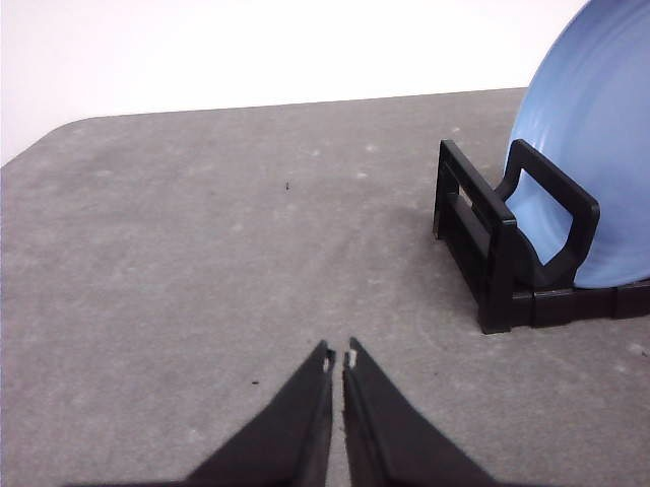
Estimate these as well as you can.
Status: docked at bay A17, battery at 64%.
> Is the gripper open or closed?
Almost fully closed
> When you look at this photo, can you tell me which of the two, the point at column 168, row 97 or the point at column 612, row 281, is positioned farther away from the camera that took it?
the point at column 168, row 97
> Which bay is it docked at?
Bay A17
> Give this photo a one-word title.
Tabletop
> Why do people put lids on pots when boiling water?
A lid keeps heat in, so the water boils faster.
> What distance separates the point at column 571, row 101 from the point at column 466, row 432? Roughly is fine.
approx. 26 centimetres
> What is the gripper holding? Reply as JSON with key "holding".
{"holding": null}
